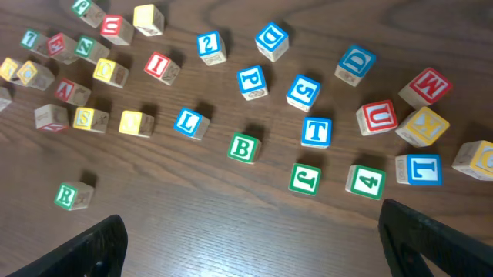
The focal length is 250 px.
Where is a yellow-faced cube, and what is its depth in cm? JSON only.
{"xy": [137, 122], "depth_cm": 32.5}
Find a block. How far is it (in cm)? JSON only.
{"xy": [424, 126], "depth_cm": 25.4}
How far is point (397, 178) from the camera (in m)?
0.278
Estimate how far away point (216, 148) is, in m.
0.330
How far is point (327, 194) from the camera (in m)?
0.293
